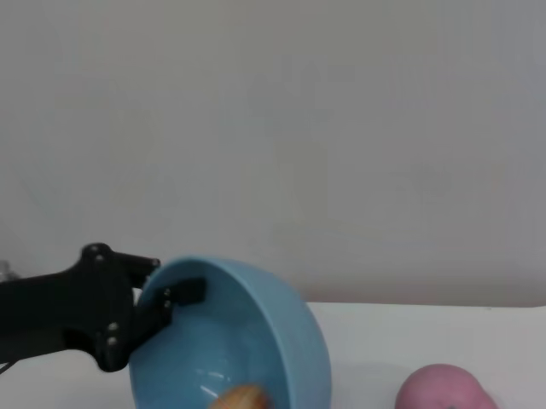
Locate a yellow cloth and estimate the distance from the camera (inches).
Not found.
What is the distance between the camera and the spot at x=172, y=86, in inches?
20.1 inches.
Locate the pink ball with one point.
x=441, y=388
Is the spot at x=83, y=131 or the spot at x=489, y=135 the nearer one?
The spot at x=489, y=135.
